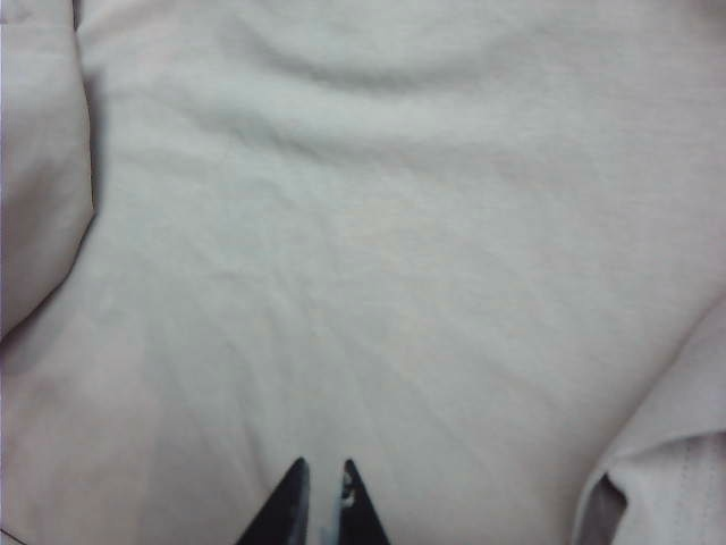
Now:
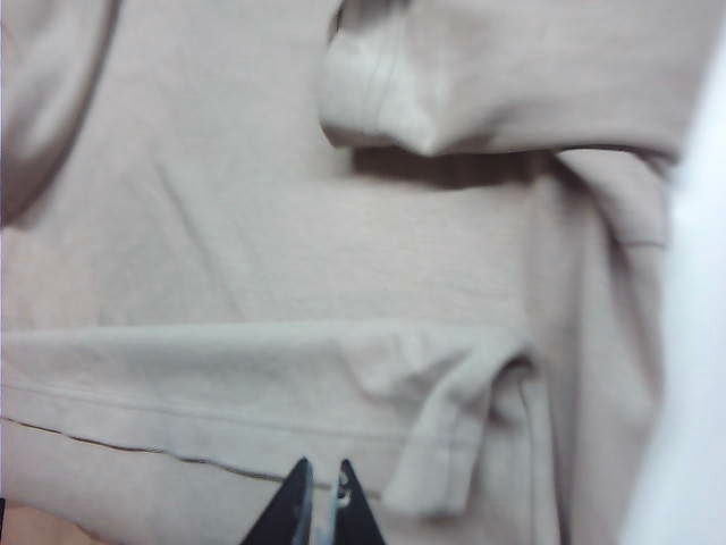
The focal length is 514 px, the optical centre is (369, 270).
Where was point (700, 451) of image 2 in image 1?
out of view
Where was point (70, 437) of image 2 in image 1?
out of view
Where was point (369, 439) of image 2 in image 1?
out of view
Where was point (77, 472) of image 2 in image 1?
out of view
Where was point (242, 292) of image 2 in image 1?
out of view
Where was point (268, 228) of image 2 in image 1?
out of view
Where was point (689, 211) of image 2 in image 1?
out of view
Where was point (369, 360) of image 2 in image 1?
out of view
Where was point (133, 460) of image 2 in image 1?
out of view
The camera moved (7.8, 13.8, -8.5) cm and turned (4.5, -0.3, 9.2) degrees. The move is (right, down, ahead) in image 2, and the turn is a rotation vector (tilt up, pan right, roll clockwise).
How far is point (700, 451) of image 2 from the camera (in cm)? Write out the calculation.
Match in image 1: out of view, so can't triangulate
Depth ≈ 15.0 cm
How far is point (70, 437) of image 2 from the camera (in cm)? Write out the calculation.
Match in image 1: out of view, so can't triangulate
Depth ≈ 29.2 cm
